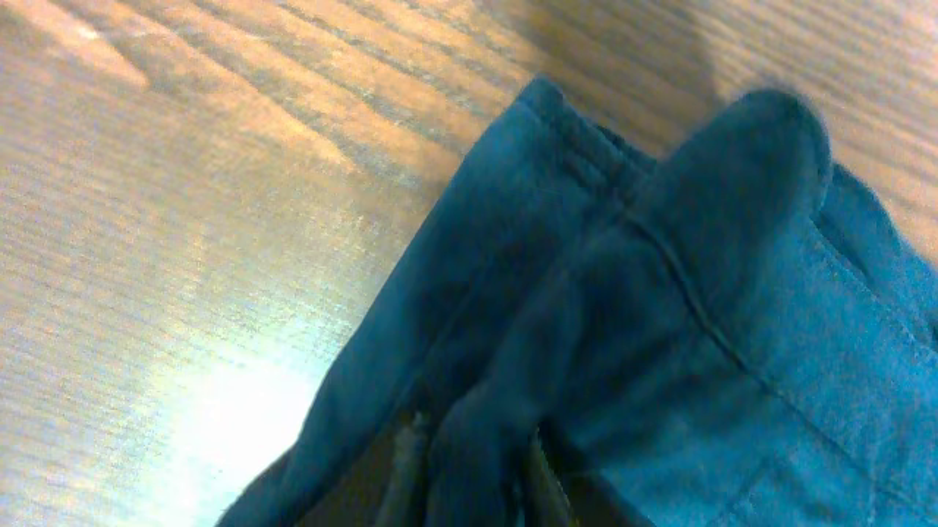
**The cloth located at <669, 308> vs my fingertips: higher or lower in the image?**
higher

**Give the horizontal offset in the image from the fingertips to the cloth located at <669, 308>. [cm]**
6.7 cm to the right

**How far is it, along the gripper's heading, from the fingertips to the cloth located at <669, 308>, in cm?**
~6.7 cm

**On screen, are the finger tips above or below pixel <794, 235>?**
below

